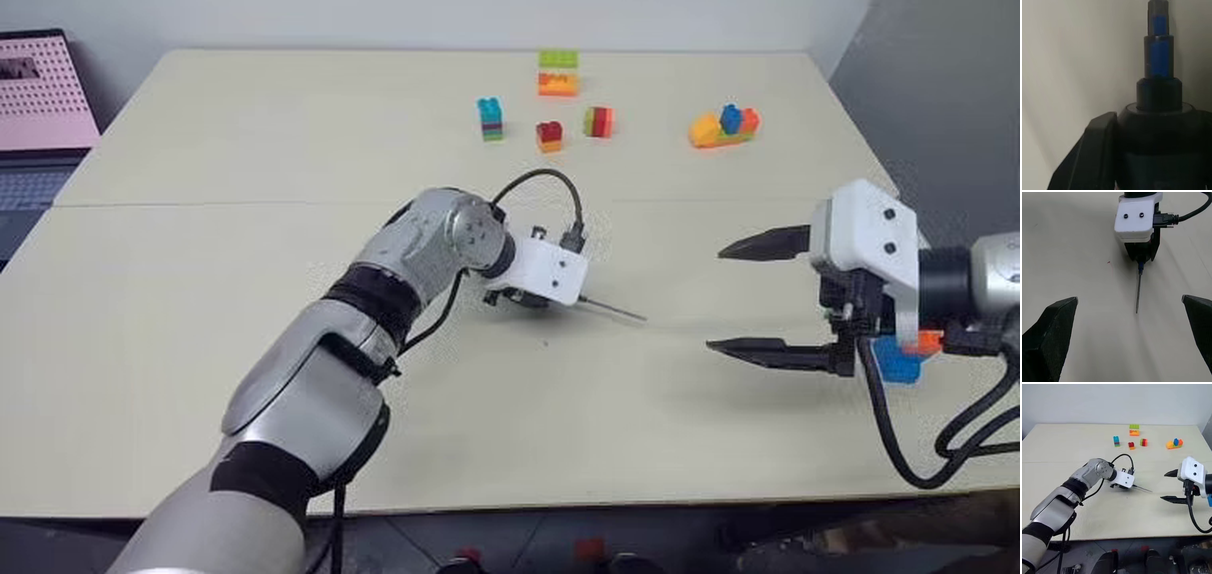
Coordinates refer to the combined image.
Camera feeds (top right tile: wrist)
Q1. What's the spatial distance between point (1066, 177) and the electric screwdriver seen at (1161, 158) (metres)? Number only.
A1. 0.028

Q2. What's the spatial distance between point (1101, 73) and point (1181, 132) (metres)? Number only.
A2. 0.056

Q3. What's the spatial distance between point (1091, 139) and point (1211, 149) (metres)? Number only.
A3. 0.041

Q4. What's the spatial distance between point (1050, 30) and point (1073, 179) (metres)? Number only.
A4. 0.096

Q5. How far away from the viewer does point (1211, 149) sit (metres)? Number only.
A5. 0.082

